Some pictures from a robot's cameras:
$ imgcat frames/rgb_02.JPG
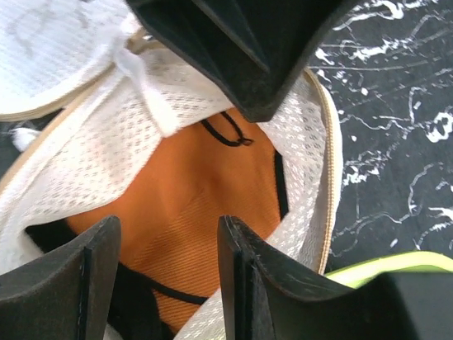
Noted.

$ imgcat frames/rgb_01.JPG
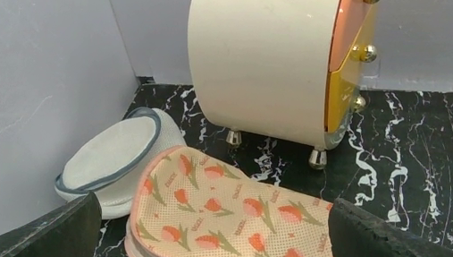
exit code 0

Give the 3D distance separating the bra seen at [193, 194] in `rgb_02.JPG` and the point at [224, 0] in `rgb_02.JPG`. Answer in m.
Somewhere around 0.120 meters.
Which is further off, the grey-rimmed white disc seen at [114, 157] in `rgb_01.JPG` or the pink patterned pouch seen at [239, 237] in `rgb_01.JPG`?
The grey-rimmed white disc is further.
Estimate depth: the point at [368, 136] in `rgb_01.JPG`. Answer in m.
Looks like 0.560 meters.
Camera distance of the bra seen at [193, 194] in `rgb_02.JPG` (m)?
The camera is 0.209 meters from the bra seen at [193, 194] in `rgb_02.JPG`.
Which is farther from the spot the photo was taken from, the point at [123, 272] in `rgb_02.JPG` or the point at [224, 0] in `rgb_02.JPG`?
The point at [123, 272] in `rgb_02.JPG` sits farther back.
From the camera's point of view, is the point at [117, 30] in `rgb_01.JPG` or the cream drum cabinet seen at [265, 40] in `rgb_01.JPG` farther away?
The point at [117, 30] in `rgb_01.JPG` is the farther one.
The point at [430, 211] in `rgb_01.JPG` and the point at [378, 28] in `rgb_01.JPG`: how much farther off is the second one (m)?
About 0.155 meters.
